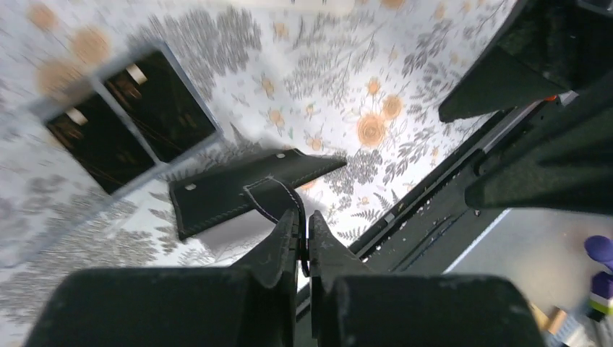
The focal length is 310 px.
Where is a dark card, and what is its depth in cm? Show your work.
Position in the image: (147, 88)
Edges: (136, 124), (186, 87)
Size in the image = sqrt((186 - 136)^2 + (124 - 87)^2) = 62 px
Actual size ≈ 5.3 cm
Depth = focal length * actual size / size in the image = 310 * 5.3 / 62 = 26.5 cm
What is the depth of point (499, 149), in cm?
48.2
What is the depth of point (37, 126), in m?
0.276
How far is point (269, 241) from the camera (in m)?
0.101
